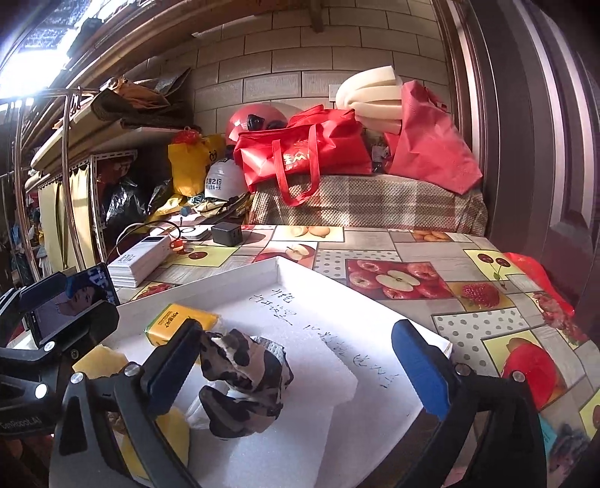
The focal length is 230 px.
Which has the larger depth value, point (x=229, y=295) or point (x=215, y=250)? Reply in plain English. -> As for point (x=229, y=295) and point (x=215, y=250), the farther away is point (x=215, y=250).
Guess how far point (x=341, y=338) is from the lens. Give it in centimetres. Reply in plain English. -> Point (x=341, y=338) has a depth from the camera of 22.5 centimetres.
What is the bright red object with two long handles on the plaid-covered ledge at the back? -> A bag
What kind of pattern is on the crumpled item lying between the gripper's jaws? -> Dark and light camouflage-like patches
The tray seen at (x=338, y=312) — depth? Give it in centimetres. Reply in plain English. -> Along the camera's viewing axis, the tray seen at (x=338, y=312) is 24.3 centimetres out.
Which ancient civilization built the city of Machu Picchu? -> The Inca civilization built Machu Picchu.
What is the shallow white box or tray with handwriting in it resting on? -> A table with a fruit-patterned cover
